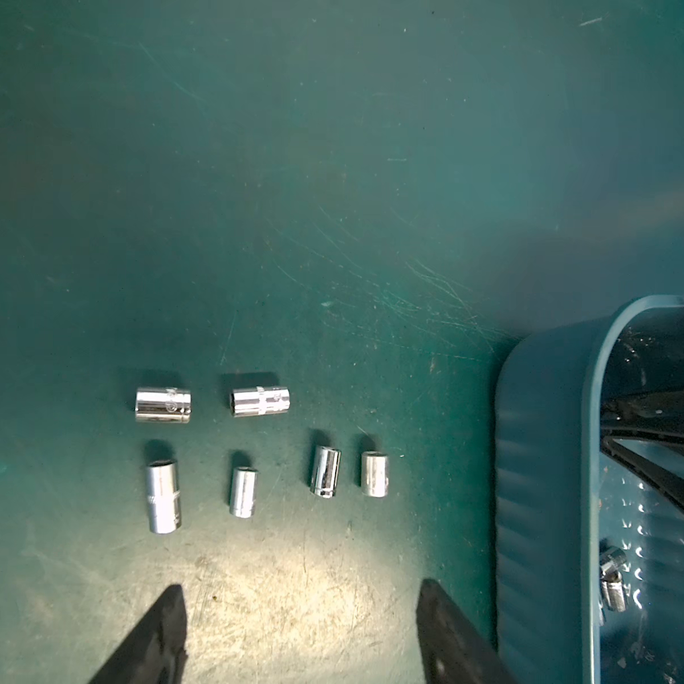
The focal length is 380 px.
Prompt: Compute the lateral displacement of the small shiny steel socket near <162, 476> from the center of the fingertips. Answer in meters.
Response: 0.055 meters to the left

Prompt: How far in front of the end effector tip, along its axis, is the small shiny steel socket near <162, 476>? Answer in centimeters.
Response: ~5.1 centimeters

